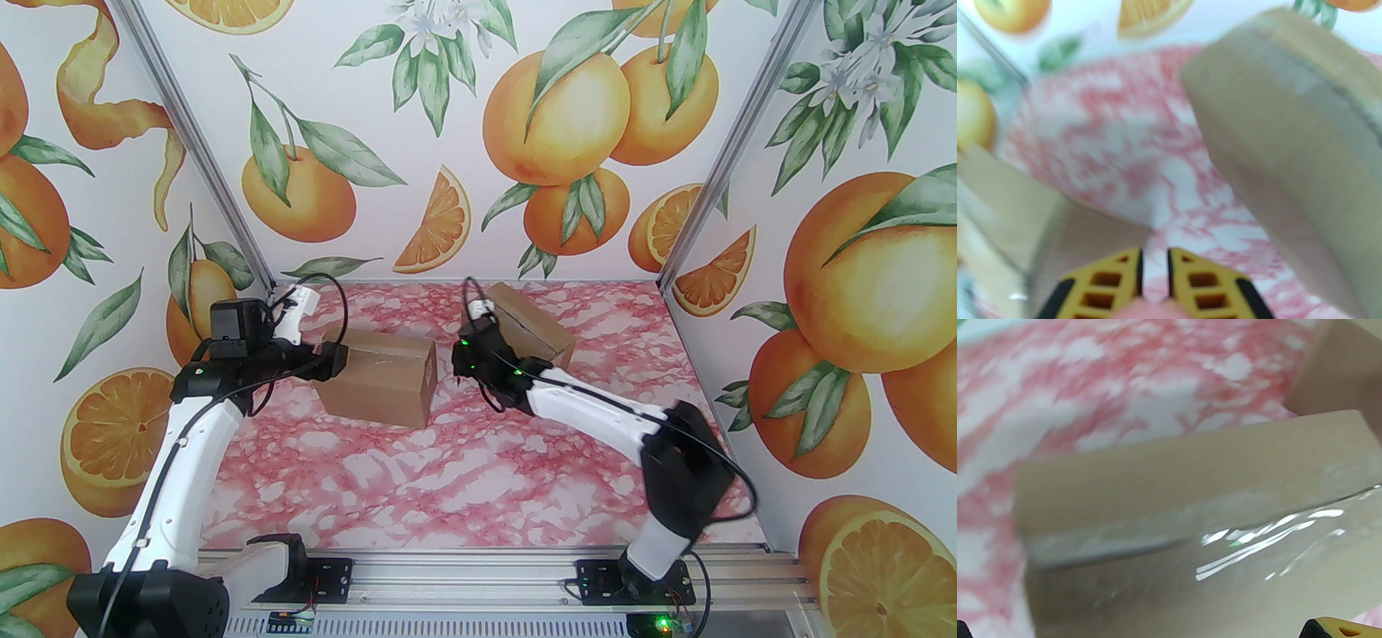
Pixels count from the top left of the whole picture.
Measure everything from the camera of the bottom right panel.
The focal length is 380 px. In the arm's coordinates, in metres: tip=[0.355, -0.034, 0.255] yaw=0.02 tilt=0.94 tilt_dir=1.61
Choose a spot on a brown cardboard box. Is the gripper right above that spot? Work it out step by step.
Brown cardboard box: at (1210, 530)
Where the gripper would land: (1119, 635)
Error right in the image ≈ 0.045 m
Error up in the image ≈ 0.050 m
Image right, in the arm's axes = (cos(yaw), sin(yaw)) = (cos(0.02), sin(0.02)) = (1.000, 0.020)
Image up, in the arm's axes = (-sin(yaw), cos(yaw)) = (-0.020, 1.000)
Move = error right · image right + error up · image up = 0.045 · (1.000, 0.020) + 0.050 · (-0.020, 1.000) = (0.044, 0.051) m
New position = tip + move = (0.355, -0.034) + (0.044, 0.051) = (0.399, 0.017) m
Length of the move = √(0.044² + 0.051²) = 0.067 m
Lined up (within 0.02 m)? 0.067 ≥ 0.02, so no
